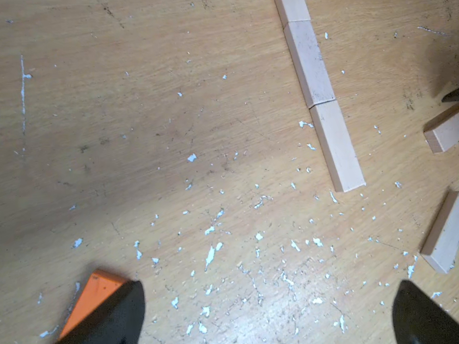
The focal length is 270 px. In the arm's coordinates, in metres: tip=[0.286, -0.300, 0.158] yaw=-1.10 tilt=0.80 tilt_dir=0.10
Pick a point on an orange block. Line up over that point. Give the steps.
Orange block: pixel (103, 283)
Where the gripper would land: (203, 251)
Offset right in the picture ~ -0.071 m
Offset up in the picture ~ -0.016 m
Picture right, in the arm's axes = (cos(yaw), sin(yaw)) = (cos(-1.10), sin(-1.10)) = (0.454, -0.891)
Picture up, in the arm's axes = (-sin(yaw), cos(yaw)) = (0.891, 0.454)
Move = offset right * picture right + offset up * picture up = -0.071 * (0.454, -0.891) + (-0.016) * (0.891, 0.454) = (-0.046, 0.056) m
Goal = tip + move = (0.286, -0.300) + (-0.046, 0.056) = (0.240, -0.244) m
Distance to move = sqrt((-0.046)**2 + 0.056**2) = 0.072 m
Lined up before the move (within 0.02 m)? 0.072 >= 0.02, so no
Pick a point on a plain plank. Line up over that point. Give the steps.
Plain plank: pixel (448, 230)
Where the gripper would land: (203, 251)
Offset right in the picture ~ 0.276 m
Offset up in the picture ~ 0.012 m
Picture right, in the arm's axes = (cos(yaw), sin(yaw)) = (cos(-1.10), sin(-1.10)) = (0.454, -0.891)
Picture up, in the arm's axes = (-sin(yaw), cos(yaw)) = (0.891, 0.454)
Move = offset right * picture right + offset up * picture up = 0.276 * (0.454, -0.891) + 0.012 * (0.891, 0.454) = (0.136, -0.240) m
Goal = tip + move = (0.286, -0.300) + (0.136, -0.240) = (0.422, -0.540) m
Distance to move = sqrt(0.136**2 + (-0.240)**2) = 0.276 m
Lined up before the move (within 0.02 m)? 0.276 >= 0.02, so no
